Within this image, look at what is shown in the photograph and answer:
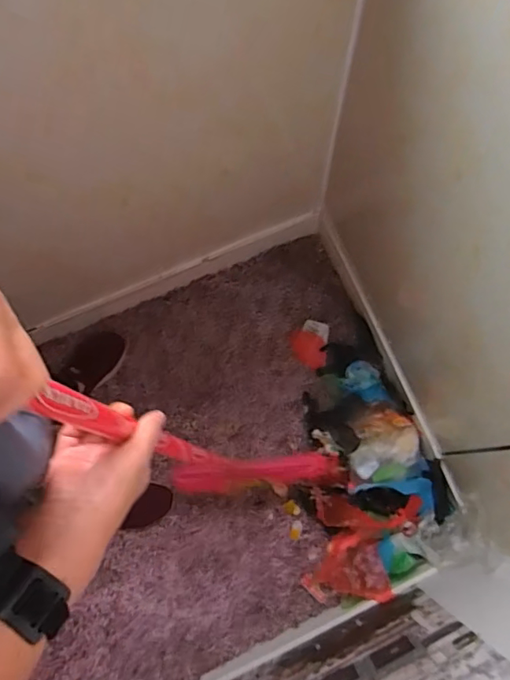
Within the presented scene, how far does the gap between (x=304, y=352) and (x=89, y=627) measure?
0.725 meters

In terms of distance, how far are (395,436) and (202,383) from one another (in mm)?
449

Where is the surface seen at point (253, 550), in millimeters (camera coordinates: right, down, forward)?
(-2, 452, 1158)

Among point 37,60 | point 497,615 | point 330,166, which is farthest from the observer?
point 330,166

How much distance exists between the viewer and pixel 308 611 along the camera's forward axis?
113.8cm

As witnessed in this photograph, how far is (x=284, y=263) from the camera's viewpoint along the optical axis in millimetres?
1300

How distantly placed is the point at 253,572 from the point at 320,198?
817 millimetres

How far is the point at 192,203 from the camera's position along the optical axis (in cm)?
98.0

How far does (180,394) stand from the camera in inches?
49.71

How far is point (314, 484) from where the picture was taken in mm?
1119

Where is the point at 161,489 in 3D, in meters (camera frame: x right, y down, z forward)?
(-0.201, 0.324, 1.176)

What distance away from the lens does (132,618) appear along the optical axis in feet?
3.672

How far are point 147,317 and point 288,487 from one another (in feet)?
1.671

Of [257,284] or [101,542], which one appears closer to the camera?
[101,542]

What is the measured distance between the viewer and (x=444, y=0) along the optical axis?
1.797ft

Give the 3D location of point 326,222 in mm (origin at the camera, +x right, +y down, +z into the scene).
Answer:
(165, -270, 1254)

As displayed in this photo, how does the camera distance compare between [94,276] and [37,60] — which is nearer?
[37,60]

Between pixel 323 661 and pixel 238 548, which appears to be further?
pixel 238 548

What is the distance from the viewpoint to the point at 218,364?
49.80 inches

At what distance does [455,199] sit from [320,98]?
31.3cm

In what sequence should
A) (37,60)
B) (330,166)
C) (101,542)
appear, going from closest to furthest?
(101,542), (37,60), (330,166)

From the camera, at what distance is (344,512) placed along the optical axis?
1109mm

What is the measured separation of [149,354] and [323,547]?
22.92 inches
